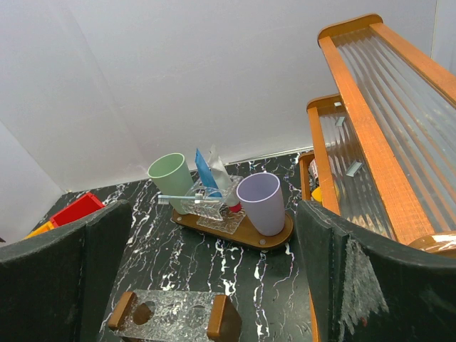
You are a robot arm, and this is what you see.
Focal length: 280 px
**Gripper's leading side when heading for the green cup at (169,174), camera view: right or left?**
Left

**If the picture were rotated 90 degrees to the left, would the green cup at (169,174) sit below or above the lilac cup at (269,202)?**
Below

